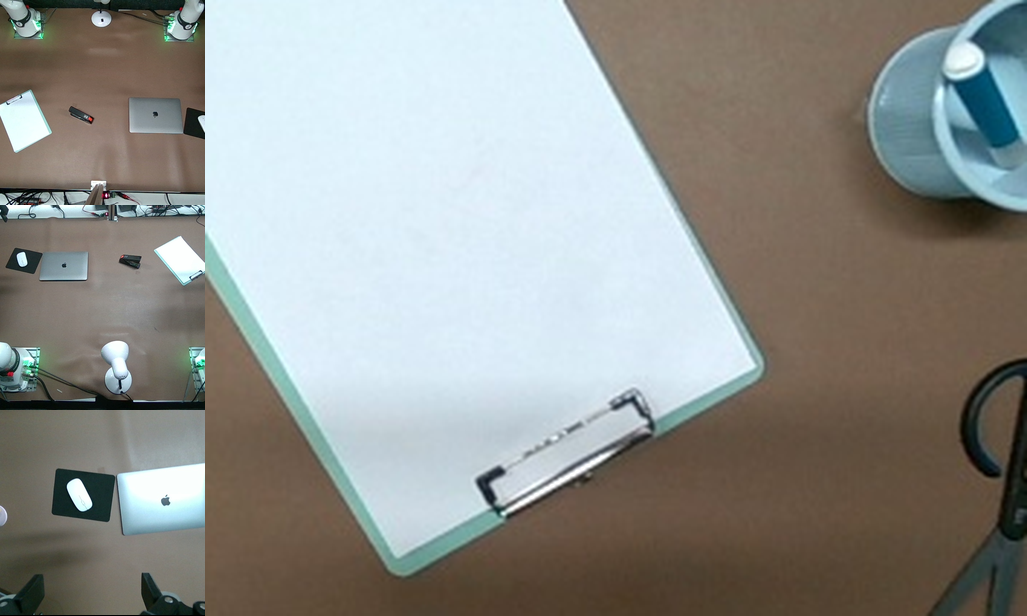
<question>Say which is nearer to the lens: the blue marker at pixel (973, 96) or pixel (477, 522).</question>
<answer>blue marker at pixel (973, 96)</answer>
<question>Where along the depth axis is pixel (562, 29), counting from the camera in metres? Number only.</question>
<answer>0.557</answer>
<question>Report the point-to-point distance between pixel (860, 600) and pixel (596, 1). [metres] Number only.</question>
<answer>0.333</answer>
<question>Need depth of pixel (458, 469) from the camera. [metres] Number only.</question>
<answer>0.569</answer>
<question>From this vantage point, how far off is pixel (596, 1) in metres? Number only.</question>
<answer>0.558</answer>
